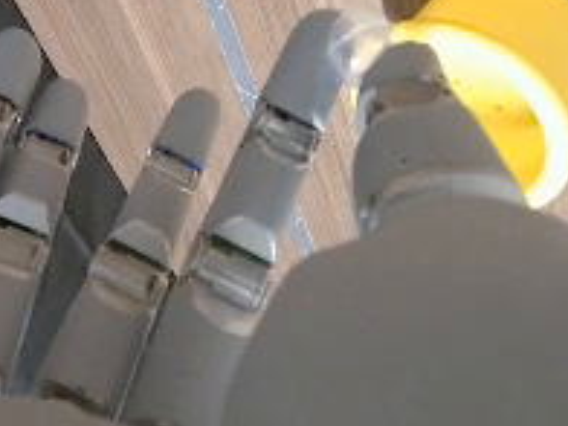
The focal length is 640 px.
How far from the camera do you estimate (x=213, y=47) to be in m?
0.411

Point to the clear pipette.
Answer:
(357, 36)

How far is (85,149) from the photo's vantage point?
64.5cm

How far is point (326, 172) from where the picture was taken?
431 millimetres

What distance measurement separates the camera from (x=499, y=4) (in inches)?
9.85

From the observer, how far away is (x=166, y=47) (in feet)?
1.456

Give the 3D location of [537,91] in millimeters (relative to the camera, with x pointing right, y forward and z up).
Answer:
(77, 232, 35)

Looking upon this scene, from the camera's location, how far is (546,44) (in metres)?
0.242

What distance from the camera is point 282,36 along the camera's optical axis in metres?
0.365

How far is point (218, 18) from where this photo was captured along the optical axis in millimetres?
386
